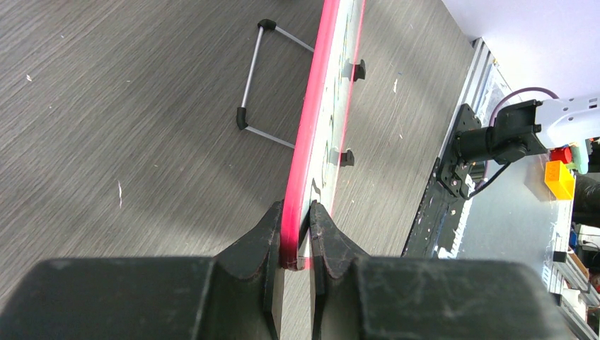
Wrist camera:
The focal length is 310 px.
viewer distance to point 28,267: 9.7 inches
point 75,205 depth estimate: 10.6 inches
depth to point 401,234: 19.3 inches
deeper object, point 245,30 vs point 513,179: Point 513,179
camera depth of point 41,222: 10.0 inches
